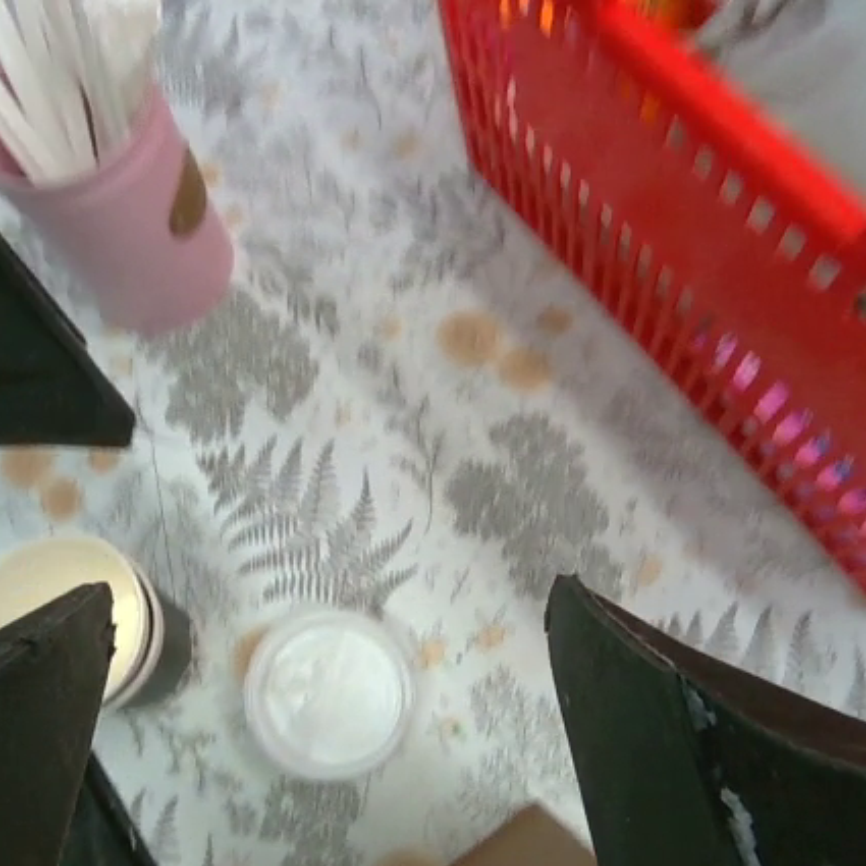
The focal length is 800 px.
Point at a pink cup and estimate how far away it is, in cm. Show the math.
Pixel: (139, 233)
Opposite edges: (41, 229), (192, 154)
Apparent span = √((192 - 41)² + (229 - 154)²) = 169 px
Real span ≈ 9.7 cm
Distance from the camera = focal length · real span / apparent span = 800 · 9.7 / 169 = 45.9 cm
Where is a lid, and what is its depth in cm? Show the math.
Pixel: (329, 681)
Opposite edges: (329, 610), (329, 779)
Apparent span = 779 - 610 = 169 px
Real span ≈ 9.1 cm
Distance from the camera = focal length · real span / apparent span = 800 · 9.1 / 169 = 43.1 cm
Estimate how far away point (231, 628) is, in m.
0.481
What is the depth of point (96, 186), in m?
0.410
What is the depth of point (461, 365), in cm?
50.6
